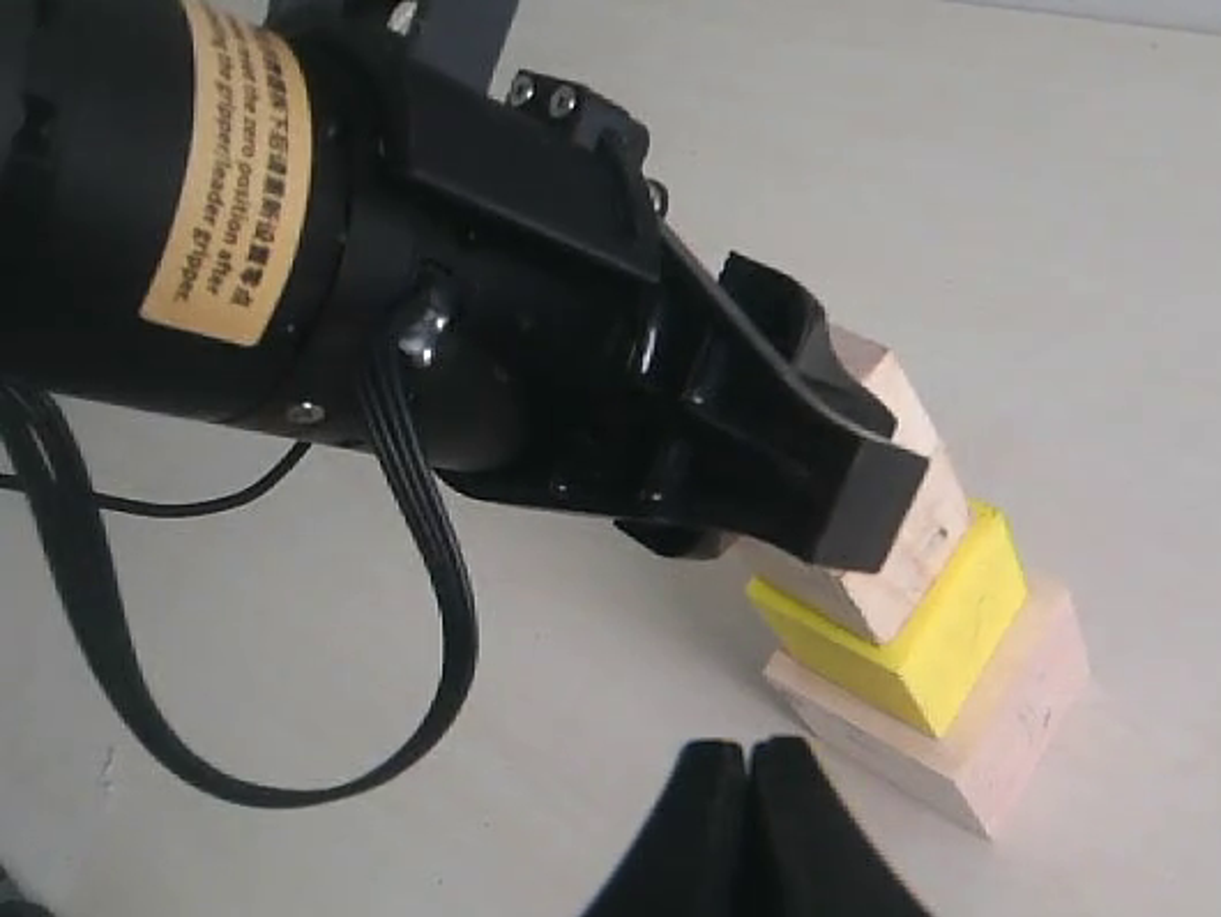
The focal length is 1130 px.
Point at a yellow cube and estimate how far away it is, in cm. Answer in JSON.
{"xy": [918, 678], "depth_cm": 34.3}
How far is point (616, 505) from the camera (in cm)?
23.6
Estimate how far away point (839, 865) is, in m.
0.088
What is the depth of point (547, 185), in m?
0.206
